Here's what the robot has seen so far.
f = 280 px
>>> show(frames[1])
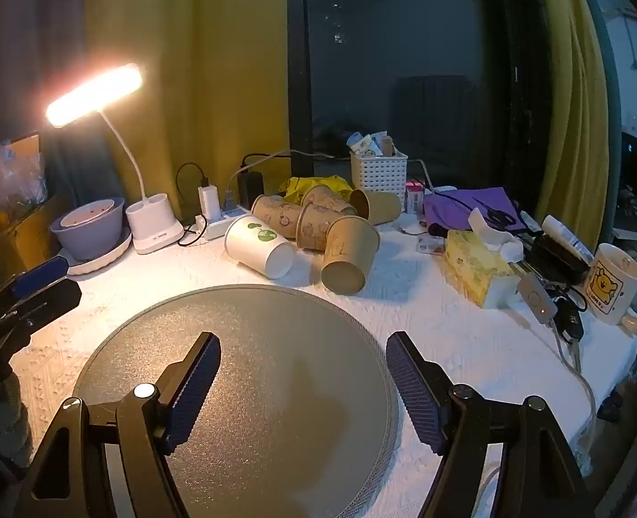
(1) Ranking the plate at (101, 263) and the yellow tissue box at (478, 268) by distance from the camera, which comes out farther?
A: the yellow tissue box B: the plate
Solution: B
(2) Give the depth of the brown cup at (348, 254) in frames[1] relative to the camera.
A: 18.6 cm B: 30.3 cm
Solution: B
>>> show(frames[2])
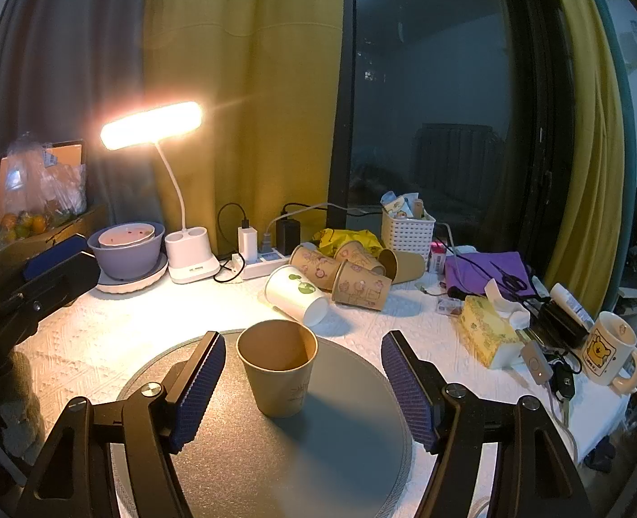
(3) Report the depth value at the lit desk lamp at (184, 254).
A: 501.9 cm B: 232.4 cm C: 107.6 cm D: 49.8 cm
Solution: D
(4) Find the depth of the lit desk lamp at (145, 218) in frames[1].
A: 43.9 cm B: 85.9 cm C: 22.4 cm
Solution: A
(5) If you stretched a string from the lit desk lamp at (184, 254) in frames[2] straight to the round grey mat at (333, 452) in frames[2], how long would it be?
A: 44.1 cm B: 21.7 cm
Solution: A
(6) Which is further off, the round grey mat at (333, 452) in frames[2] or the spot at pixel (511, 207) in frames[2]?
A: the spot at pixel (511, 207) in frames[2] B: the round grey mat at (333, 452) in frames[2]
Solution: A
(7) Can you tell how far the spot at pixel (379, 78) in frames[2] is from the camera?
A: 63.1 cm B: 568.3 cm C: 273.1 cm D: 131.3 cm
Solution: A
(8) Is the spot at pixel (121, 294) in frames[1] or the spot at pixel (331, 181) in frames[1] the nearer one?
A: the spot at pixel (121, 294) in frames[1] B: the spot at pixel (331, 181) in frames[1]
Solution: A
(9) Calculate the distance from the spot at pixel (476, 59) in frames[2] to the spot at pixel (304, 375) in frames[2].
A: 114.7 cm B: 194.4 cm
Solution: A
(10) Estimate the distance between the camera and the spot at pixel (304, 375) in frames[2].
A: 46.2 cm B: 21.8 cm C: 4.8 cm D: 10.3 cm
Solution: B
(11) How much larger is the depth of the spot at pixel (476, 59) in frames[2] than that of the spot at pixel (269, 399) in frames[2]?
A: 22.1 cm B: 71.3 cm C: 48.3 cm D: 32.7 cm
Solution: C
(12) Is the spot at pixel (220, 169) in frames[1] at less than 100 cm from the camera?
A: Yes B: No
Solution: A
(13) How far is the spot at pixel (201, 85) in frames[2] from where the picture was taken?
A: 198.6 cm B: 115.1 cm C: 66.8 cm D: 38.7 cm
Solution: D
